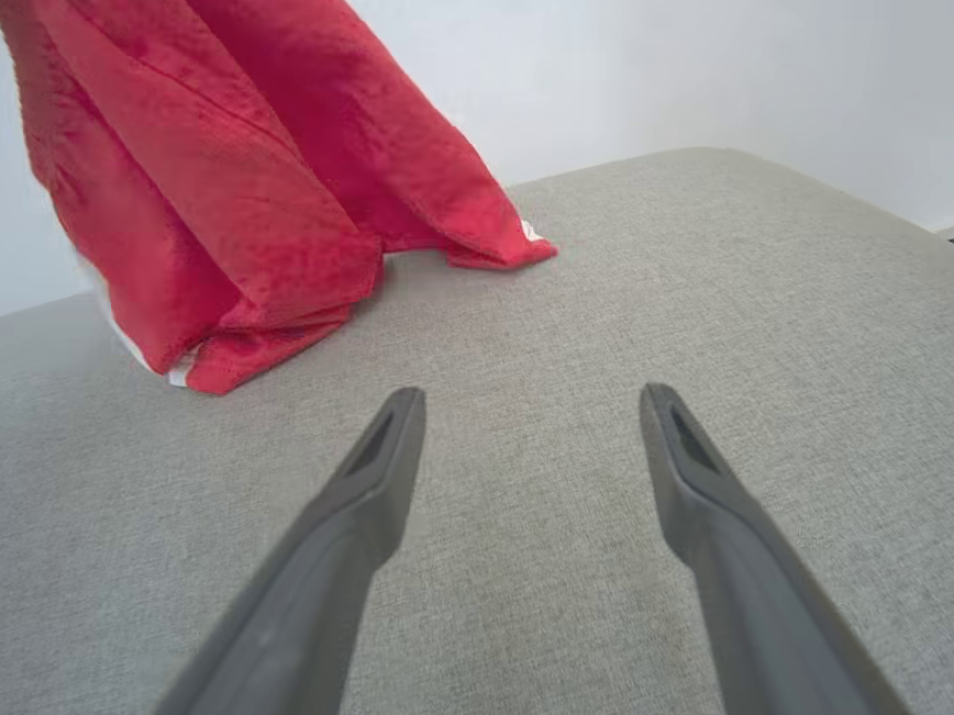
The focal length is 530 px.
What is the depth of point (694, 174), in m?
0.450
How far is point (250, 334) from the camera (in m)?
0.279
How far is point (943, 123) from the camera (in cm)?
73.7
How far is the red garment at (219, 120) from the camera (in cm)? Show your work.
Real size ~ 16.4 cm
Opposite edges: (49, 192), (386, 52)
Size in the image = sqrt((386 - 49)**2 + (192 - 52)**2) = 365 px
Distance = focal length * real size / size in the image = 530 * 16.4 / 365 = 23.8 cm
